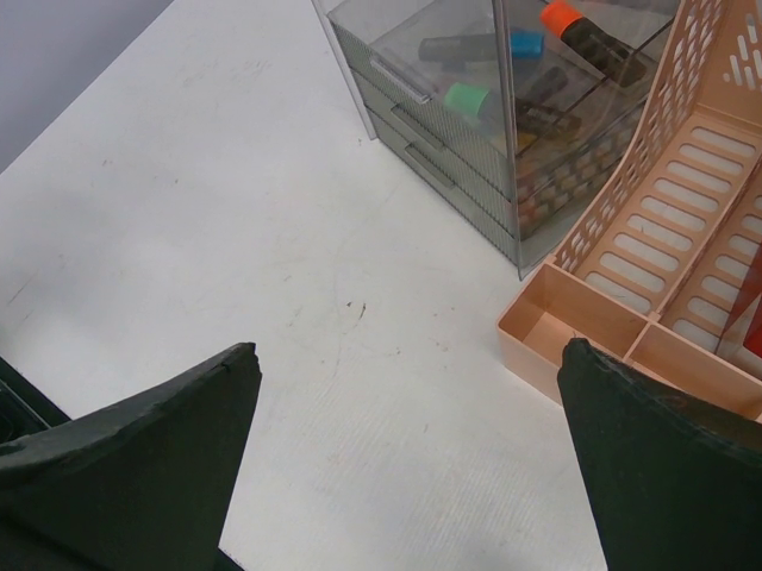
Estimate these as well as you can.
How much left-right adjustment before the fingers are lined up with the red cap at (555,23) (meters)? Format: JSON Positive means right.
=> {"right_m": 0.12}
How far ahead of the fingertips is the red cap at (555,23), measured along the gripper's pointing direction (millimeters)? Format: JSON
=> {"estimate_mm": 357}
